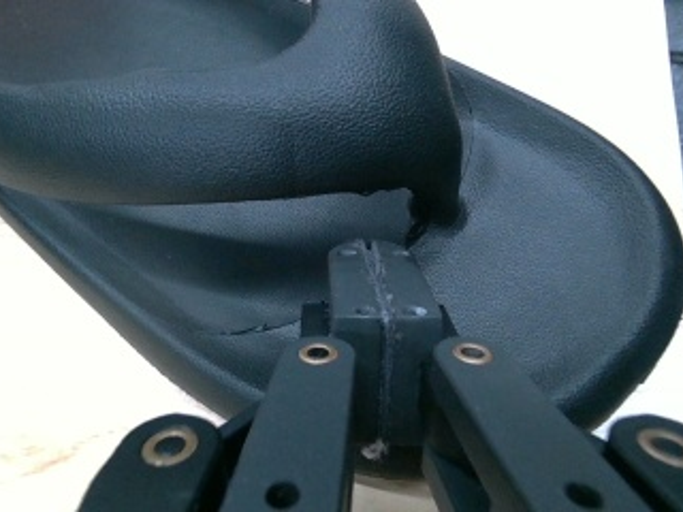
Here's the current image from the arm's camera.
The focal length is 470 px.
Report the point-to-point distance between point (466,342) and point (197,489). [cm] -> 5 cm
Report the point-to-point distance between point (468,39) and point (355,372). [cm] -> 14 cm
Report the point-to-point distance between point (440,340) and point (639,257). [cm] -> 5 cm
How far is point (197,489) from me, looking through this camera? [cm] -> 5 cm
Tell me the distance from the camera to point (374,250). [cm] -> 11 cm
